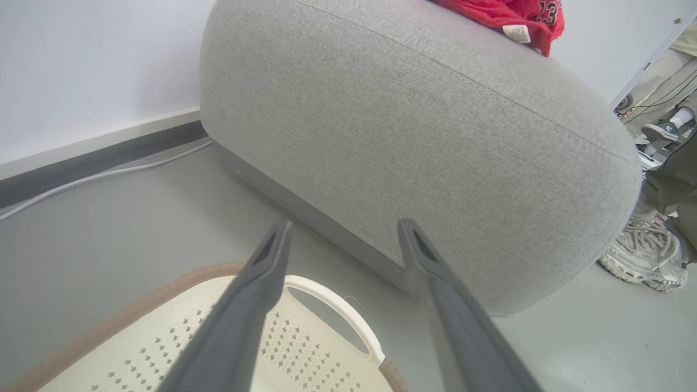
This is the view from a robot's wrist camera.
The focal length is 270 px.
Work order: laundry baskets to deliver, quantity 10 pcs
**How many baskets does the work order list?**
The work order lists 10 pcs.

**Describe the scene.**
Two dark gripper fingers point toward a cream perforated basket on a grey floor. Behind it is a large, rounded, grey upholstered piece of furniture with a red garment on top, next to a white wall. Light-coloured sneakers and other items are visible at the right edge.

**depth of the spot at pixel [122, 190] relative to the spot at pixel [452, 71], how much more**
7 in.

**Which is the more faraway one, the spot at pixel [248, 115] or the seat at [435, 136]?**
The spot at pixel [248, 115].

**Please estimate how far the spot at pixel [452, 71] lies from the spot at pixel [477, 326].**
10 in.

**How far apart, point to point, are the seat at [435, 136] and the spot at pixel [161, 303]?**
11 in.

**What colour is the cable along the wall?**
White

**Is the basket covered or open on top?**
Open on top

